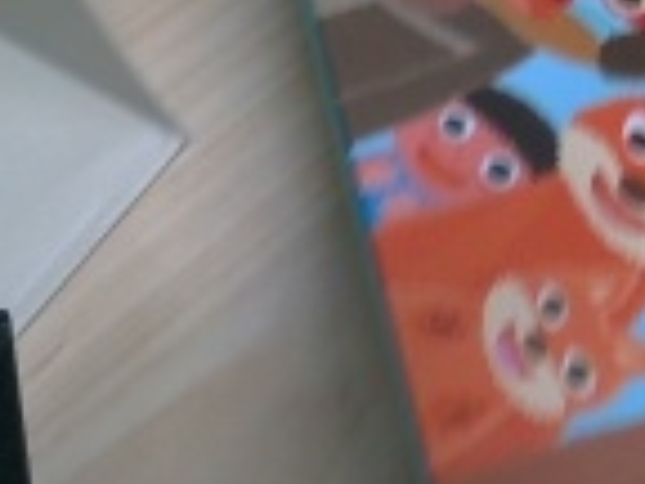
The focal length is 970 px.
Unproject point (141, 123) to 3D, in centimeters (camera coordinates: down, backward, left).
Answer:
(-2.1, -17.8, 3.2)

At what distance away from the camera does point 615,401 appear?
4.14 inches

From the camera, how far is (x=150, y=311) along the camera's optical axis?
0.16 meters

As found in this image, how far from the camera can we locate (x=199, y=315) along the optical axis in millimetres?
159

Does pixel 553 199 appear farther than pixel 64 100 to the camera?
No

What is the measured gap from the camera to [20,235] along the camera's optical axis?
0.17 m

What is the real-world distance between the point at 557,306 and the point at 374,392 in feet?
0.15

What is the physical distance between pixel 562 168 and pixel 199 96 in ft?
0.26

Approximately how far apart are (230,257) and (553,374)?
0.236 feet

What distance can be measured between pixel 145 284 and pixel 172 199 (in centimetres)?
1.7

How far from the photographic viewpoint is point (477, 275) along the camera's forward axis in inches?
4.60

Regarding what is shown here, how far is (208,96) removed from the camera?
18.3 centimetres

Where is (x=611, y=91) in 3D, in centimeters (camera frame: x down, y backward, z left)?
(-2.2, -14.3, -4.4)

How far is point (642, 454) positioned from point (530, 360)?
16mm

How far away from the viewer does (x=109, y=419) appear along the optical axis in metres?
0.15

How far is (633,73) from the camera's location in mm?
147

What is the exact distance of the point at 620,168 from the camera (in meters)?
0.13

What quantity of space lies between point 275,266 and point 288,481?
1.47 inches

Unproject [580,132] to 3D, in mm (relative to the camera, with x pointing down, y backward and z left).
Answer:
(-16, -136, -37)
